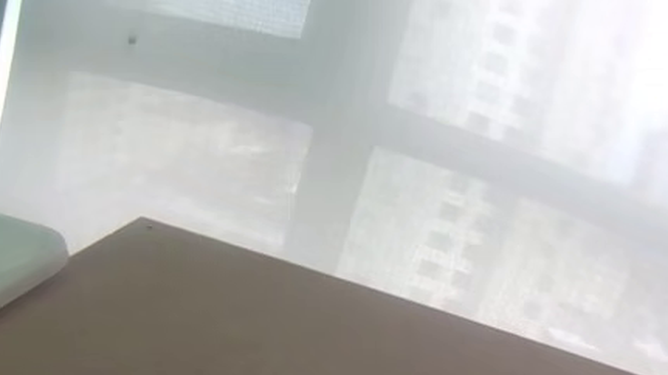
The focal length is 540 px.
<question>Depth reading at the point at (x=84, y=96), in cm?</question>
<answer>72.5 centimeters</answer>
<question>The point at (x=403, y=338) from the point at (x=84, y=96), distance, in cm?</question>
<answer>57.4 centimeters</answer>
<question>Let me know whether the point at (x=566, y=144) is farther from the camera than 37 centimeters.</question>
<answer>yes</answer>
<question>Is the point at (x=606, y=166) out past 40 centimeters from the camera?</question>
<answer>yes</answer>
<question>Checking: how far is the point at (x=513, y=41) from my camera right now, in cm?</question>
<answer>66.0 centimeters</answer>
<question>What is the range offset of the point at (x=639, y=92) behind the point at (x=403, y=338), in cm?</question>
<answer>19.1 centimeters</answer>
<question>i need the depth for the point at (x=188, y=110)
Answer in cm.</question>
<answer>71.3 centimeters</answer>
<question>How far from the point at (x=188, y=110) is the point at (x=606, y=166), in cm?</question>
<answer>57.7 centimeters</answer>
